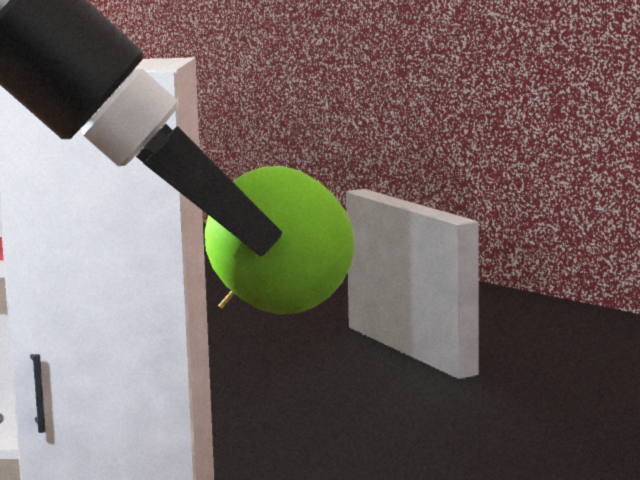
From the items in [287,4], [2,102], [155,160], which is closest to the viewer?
[155,160]

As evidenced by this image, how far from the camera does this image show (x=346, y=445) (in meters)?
3.08

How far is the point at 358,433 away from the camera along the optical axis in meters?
3.16

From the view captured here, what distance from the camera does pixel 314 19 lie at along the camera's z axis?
4918mm

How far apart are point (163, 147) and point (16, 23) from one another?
9.0 centimetres

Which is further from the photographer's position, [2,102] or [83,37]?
[2,102]

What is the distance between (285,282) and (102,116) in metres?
0.12

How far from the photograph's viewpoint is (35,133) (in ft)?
6.55

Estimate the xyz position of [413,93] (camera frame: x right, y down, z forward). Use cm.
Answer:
(31.3, -49.1, 462.1)

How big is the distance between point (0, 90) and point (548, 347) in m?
2.17

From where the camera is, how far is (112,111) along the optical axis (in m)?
0.62

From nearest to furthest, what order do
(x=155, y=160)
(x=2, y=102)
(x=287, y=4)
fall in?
(x=155, y=160), (x=2, y=102), (x=287, y=4)

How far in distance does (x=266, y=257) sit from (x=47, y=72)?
0.445 ft

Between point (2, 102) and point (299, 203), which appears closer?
point (299, 203)

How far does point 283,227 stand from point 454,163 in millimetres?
3907

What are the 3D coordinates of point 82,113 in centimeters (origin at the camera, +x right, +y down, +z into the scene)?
(-11.3, -6.0, 65.4)

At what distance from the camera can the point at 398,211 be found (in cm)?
368.5

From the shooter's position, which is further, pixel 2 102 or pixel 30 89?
pixel 2 102

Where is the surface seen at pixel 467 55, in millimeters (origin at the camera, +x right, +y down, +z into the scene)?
(473, -591, 4420)

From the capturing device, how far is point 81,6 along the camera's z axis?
2.161 feet

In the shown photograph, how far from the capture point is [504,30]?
429.3 centimetres

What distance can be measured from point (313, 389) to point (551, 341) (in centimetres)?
75.8

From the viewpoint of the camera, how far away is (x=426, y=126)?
4.60m
